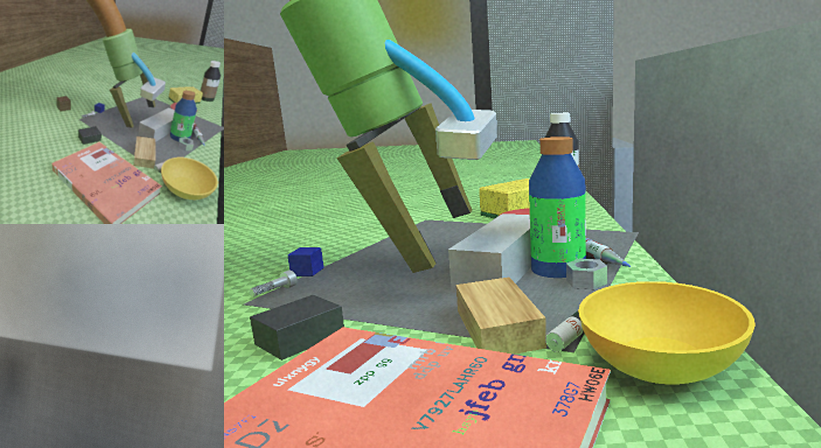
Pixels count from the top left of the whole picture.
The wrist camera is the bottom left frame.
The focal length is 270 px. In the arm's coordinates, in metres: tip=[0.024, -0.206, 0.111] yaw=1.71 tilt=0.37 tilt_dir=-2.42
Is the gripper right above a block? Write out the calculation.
Block: at (99, 275)
Going straight down, the gripper lands at: (142, 373)
Error right in the image ≈ -0.005 m
Error up in the image ≈ 0.043 m
Image right, in the arm's axes = (cos(yaw), sin(yaw)) = (cos(1.71), sin(1.71)) = (-0.139, 0.990)
Image up, in the arm's axes = (-sin(yaw), cos(yaw)) = (-0.990, -0.139)
Move = error right × image right + error up × image up = -0.005 × (-0.139, 0.990) + 0.043 × (-0.990, -0.139) = (-0.042, -0.011) m
Goal = tip + move = (0.024, -0.206) + (-0.042, -0.011) = (-0.018, -0.217) m
Length of the move = √((-0.042)² + (-0.011)²) = 0.043 m
Lined up (within 0.02 m)? 0.043 ≥ 0.02, so no
